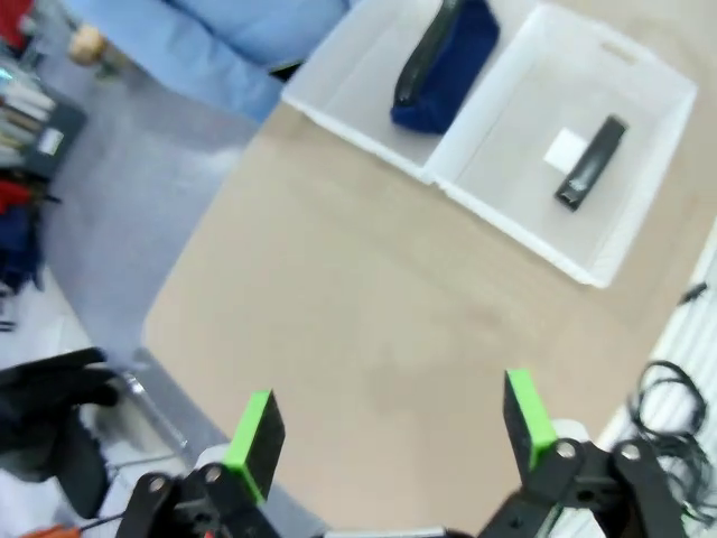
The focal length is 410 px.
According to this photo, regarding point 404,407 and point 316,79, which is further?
point 316,79

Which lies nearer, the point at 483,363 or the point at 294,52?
the point at 483,363

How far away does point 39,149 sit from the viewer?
193.0cm

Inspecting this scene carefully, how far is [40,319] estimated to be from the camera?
79.18 inches

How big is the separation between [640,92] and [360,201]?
15.78 inches

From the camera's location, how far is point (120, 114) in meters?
2.02

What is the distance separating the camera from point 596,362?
0.40 metres

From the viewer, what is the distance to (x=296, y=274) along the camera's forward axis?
512mm

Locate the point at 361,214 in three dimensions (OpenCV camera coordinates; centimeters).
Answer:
(0.1, -7.5, 49.7)

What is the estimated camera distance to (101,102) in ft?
6.93

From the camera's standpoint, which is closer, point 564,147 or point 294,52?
point 564,147

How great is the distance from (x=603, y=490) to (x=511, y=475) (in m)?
0.38

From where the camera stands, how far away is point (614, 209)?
0.41 meters

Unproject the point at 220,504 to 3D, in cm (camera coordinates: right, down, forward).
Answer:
(-3.6, 5.9, 8.9)

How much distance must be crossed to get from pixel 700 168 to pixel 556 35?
10.11 inches

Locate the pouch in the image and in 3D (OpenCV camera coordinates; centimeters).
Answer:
(443, 57), at (9.3, -24.5, 40.6)

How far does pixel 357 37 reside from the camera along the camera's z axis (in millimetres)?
488

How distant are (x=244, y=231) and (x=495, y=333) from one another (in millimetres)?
351
